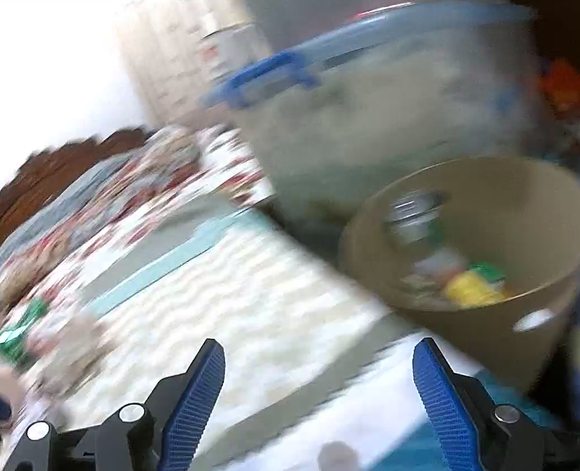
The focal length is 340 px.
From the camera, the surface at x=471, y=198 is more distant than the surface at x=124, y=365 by 2.5 in.
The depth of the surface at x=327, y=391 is 6.2 in.
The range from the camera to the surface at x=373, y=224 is 12.5 in.
